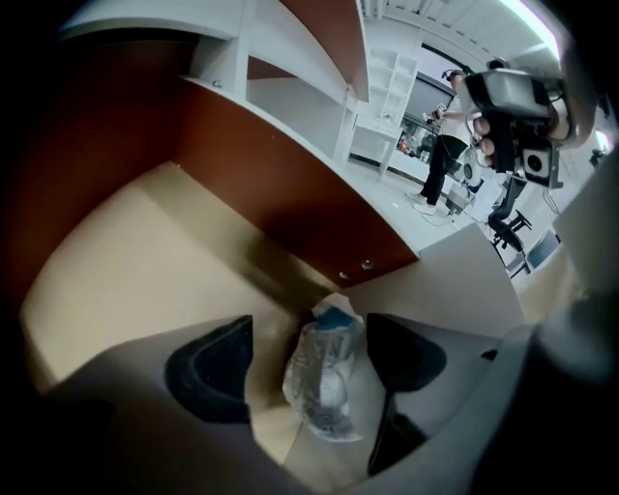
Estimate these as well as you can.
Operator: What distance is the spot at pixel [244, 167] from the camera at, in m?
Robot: 0.10m
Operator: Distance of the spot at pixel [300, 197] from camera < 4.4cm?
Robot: no
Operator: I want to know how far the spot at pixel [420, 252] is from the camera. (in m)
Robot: 0.11m
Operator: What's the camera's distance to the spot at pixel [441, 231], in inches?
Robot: 47in
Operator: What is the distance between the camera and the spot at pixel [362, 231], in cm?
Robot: 10cm
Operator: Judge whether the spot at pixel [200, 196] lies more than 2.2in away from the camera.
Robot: yes
